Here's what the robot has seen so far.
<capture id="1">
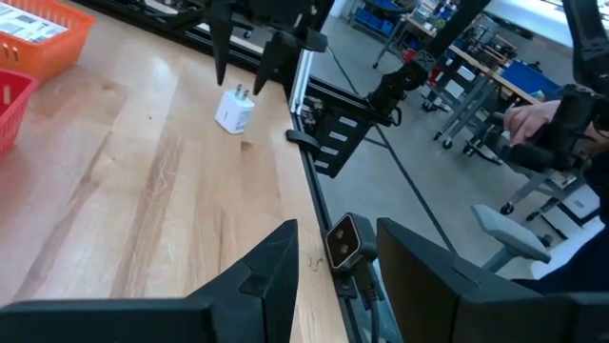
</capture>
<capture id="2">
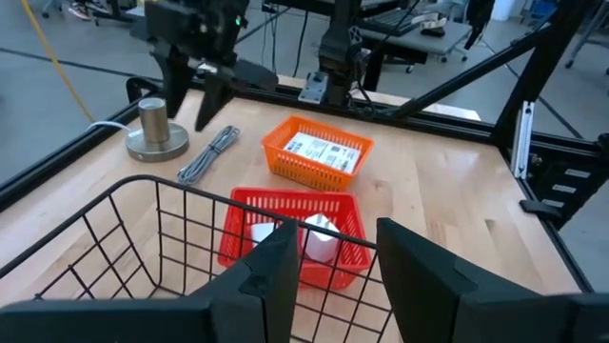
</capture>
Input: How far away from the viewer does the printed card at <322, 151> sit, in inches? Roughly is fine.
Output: 20 inches
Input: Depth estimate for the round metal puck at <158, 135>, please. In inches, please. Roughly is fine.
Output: 19 inches
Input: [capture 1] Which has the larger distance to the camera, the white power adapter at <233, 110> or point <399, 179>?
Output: point <399, 179>
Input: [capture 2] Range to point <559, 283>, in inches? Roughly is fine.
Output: 15 inches
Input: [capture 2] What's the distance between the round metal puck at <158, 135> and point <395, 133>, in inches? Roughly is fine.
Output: 18 inches
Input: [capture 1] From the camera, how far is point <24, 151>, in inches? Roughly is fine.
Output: 10 inches
